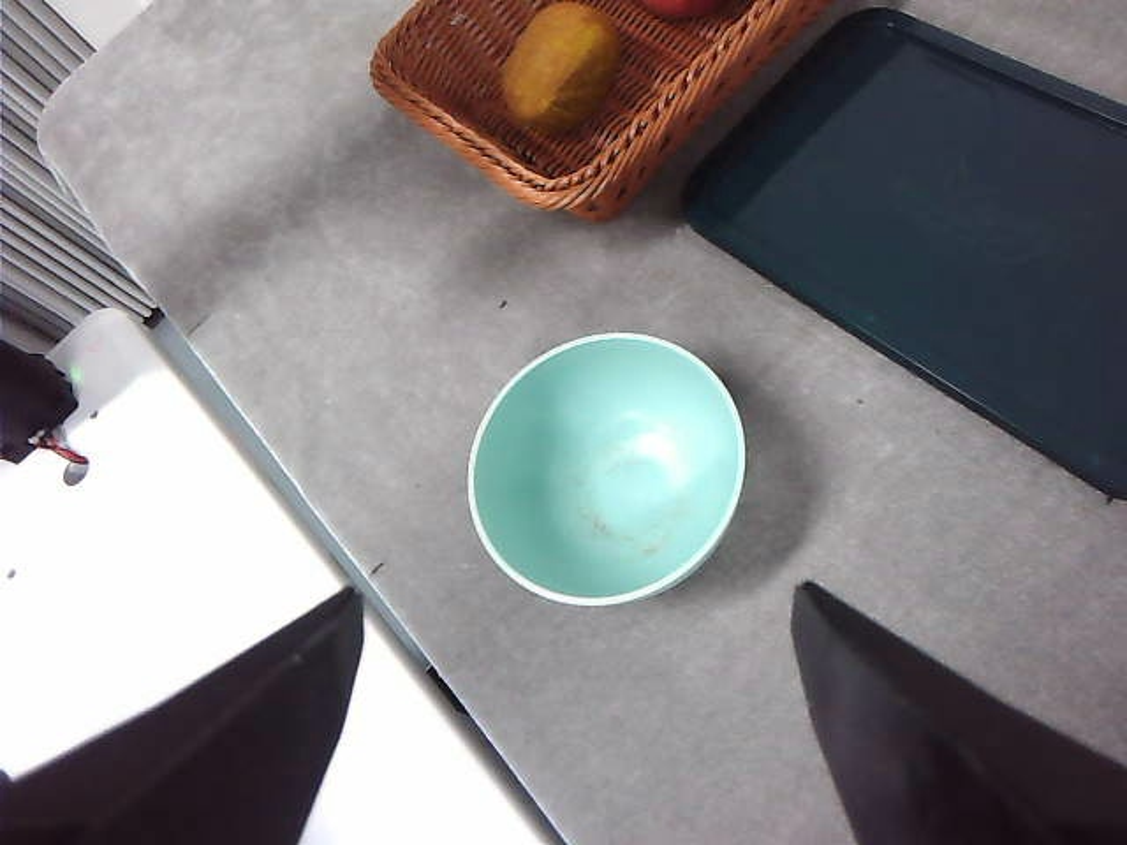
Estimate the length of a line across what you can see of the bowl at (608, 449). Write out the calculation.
Real size ≈ 11.7 cm
Edge pixels: (606, 335), (606, 602)
Size in the image = 602 - 335 = 267 px
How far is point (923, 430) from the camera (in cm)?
35.1
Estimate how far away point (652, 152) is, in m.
0.41
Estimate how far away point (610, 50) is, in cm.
43.2
